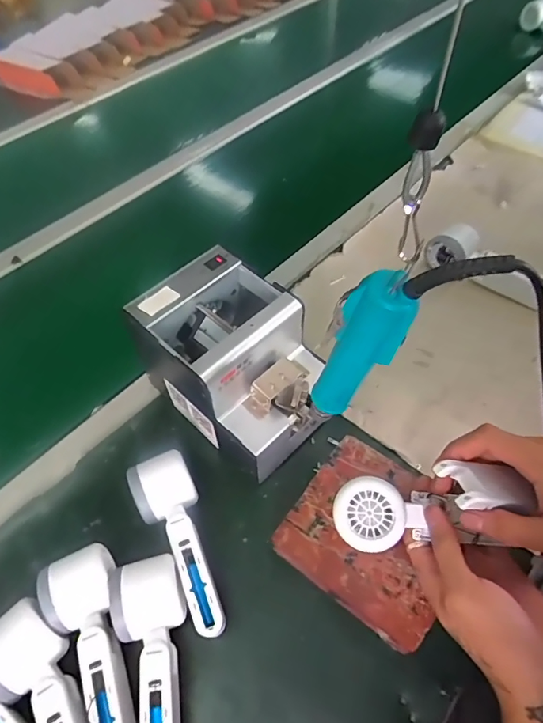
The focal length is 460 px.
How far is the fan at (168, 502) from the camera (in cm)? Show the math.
Opposite edges: (148, 459), (222, 633)
True size ≈ 17.3 cm
Size in pixels = √((222 - 148)² + (633 - 459)²) = 189 px
Distance = focal length × true size / size in pixels = 460 × 17.3 / 189 = 42.1 cm
